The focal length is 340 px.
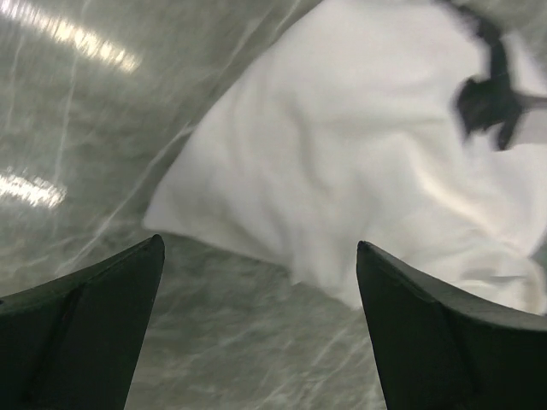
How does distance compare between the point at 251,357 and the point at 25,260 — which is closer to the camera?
the point at 25,260

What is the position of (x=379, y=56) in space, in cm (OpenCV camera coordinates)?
(6.0, -8.4, 18.6)

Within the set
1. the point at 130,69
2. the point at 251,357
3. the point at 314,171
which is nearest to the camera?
the point at 130,69

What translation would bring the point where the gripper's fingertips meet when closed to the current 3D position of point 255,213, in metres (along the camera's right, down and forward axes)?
(-0.005, -0.014, 0.066)

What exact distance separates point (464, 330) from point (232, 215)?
163 mm

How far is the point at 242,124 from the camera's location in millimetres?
192

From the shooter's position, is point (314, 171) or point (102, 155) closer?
point (102, 155)

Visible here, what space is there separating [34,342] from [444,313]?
8.9cm

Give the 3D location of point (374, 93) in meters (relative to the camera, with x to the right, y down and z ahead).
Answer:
(0.058, -0.064, 0.188)

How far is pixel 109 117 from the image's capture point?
17.3 cm

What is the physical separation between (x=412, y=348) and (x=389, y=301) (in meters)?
0.019

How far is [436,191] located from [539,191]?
0.392ft

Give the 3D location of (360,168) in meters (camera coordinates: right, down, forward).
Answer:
(0.057, -0.025, 0.216)

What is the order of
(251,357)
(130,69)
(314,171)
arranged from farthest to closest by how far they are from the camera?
1. (251,357)
2. (314,171)
3. (130,69)

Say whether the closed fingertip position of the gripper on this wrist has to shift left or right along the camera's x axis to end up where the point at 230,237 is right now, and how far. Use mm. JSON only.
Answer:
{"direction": "left", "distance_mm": 21}

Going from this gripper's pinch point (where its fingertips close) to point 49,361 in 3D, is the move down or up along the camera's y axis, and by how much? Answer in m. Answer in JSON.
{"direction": "down", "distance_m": 0.017}

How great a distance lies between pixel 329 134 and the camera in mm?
199

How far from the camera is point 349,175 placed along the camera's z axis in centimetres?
21.6

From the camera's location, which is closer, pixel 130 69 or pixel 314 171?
pixel 130 69

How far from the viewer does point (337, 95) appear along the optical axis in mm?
185

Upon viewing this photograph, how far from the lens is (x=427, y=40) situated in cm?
19.4

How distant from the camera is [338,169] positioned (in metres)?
0.213

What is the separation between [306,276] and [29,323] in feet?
0.593

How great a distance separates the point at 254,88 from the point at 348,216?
100mm

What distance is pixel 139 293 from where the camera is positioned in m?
0.123

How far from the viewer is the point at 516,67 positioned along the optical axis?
0.236 m

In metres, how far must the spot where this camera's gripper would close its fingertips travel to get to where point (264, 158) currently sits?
0.070
